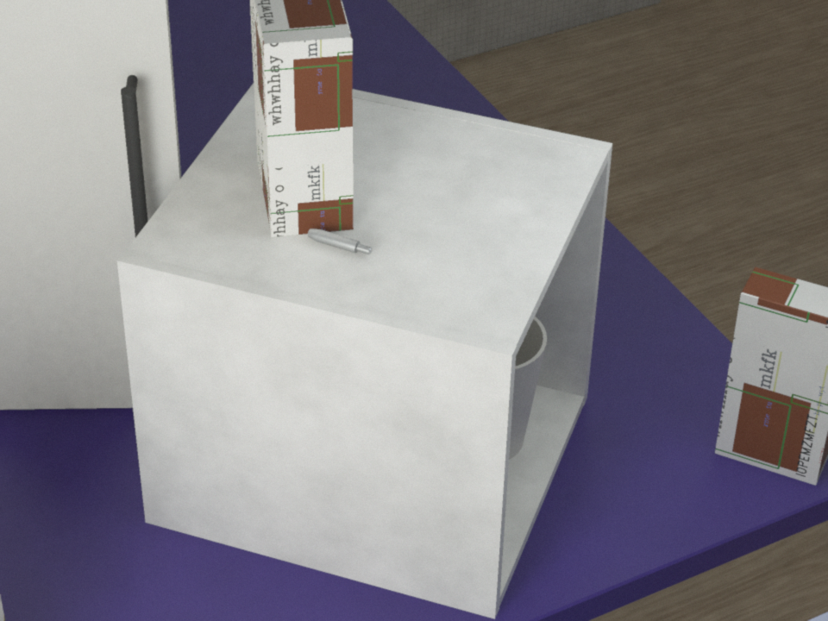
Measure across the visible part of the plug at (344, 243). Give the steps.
Real size ≈ 4.9 cm
Opposite edges: (308, 232), (371, 251)
Size in pixels = √((371 - 308)² + (251 - 232)²) = 66 px
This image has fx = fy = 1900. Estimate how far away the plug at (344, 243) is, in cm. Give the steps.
Depth = focal length × real size / size in pixels = 1900 × 4.9 / 66 = 141.1 cm
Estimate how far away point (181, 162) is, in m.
1.899
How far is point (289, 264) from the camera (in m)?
1.349
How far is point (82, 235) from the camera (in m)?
1.499
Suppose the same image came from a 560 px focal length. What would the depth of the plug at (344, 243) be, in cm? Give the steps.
Depth = focal length × real size / size in pixels = 560 × 4.9 / 66 = 41.6 cm
